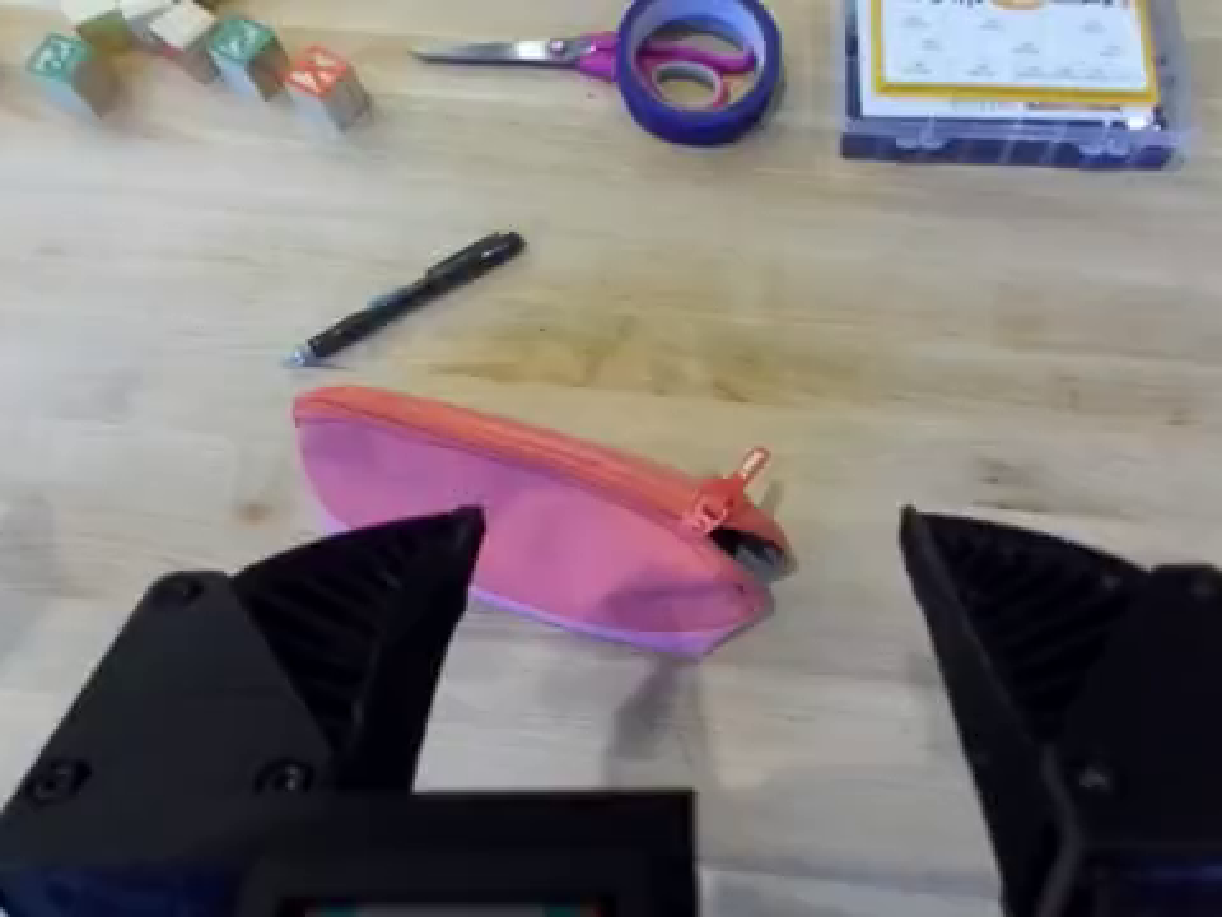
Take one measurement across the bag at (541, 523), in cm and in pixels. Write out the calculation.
Real span ≈ 22.8 cm
Endpoints: (312, 487), (789, 563)
Span in the image = √((789 − 312)² + (563 − 487)²) = 483 px
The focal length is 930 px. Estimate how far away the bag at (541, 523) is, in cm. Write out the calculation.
Depth = focal length × real span ÷ span in the image = 930 × 22.8 ÷ 483 = 43.9 cm
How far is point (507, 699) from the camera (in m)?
0.440
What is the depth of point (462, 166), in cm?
54.7
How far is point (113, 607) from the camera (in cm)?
45.7
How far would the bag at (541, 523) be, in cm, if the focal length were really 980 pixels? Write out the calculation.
Depth = focal length × real span ÷ span in the image = 980 × 22.8 ÷ 483 = 46.3 cm
